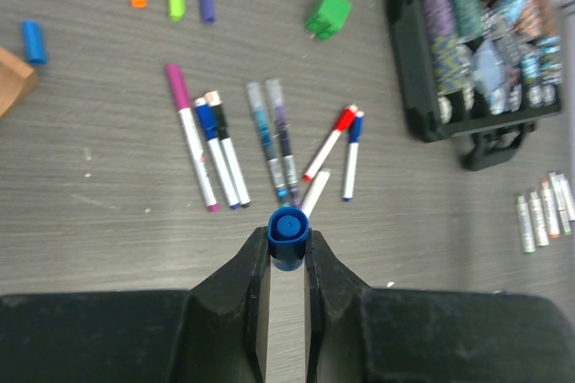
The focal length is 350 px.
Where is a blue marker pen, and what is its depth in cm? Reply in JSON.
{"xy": [354, 129], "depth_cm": 41.1}
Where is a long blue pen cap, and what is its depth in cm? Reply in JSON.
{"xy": [289, 223], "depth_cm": 13.0}
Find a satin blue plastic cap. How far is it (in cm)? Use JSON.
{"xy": [33, 39], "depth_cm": 26.3}
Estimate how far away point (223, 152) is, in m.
0.340
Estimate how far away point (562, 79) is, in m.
0.701
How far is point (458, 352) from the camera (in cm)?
3.1
